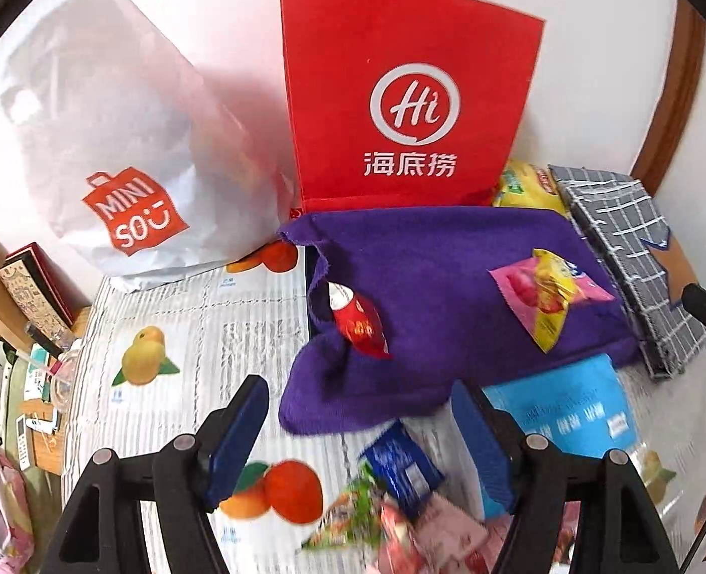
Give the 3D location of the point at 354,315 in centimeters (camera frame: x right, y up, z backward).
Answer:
(0.1, -2.2, -23.5)

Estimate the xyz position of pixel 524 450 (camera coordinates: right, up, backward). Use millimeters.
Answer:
(47, -44, -66)

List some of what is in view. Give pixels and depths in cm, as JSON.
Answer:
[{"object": "white MINISO bag", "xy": [113, 151], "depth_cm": 16.6}, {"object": "light blue package", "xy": [571, 418], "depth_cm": 16.0}, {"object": "purple cloth", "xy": [445, 272], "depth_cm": 31.4}, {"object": "red paper bag", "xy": [405, 97], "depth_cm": 23.5}, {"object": "small red snack packet", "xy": [359, 325], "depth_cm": 23.0}]

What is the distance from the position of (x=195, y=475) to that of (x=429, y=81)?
0.300 meters

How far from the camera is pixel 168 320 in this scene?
11.01 inches

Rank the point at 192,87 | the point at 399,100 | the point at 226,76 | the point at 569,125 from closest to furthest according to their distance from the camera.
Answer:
1. the point at 192,87
2. the point at 399,100
3. the point at 226,76
4. the point at 569,125

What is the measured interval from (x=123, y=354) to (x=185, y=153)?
0.211m

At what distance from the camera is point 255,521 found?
170 millimetres

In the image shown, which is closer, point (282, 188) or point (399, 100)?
point (399, 100)

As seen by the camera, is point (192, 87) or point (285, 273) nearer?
point (192, 87)

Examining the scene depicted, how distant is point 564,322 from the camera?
26.9 centimetres

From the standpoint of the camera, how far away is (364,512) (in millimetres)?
147

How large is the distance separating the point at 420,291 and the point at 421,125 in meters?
0.162

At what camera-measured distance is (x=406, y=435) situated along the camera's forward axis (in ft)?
0.681

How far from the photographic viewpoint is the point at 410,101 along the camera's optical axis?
238 millimetres

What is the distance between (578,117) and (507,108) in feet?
0.910

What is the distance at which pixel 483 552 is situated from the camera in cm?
13.8

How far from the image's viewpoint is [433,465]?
19.7 cm
